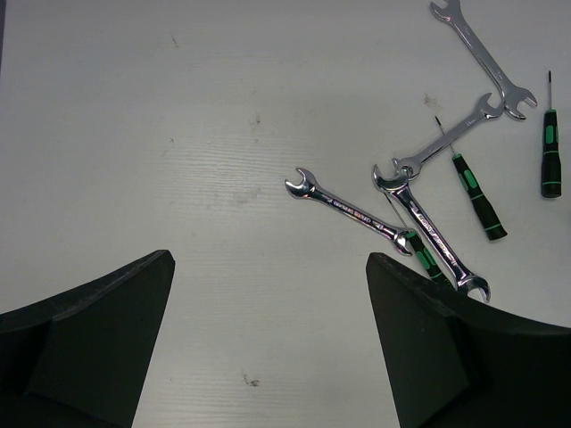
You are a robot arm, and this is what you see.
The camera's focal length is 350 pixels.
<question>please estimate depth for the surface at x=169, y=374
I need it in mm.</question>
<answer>about 349 millimeters</answer>
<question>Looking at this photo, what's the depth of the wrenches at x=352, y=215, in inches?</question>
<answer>about 14.4 inches</answer>
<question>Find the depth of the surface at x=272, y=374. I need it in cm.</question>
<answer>about 35.0 centimeters</answer>
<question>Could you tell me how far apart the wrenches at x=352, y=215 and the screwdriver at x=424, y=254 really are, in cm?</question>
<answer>about 8.2 centimeters</answer>
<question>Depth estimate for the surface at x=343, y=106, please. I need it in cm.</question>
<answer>about 38.2 centimeters</answer>
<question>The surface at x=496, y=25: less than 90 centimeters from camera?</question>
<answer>yes</answer>
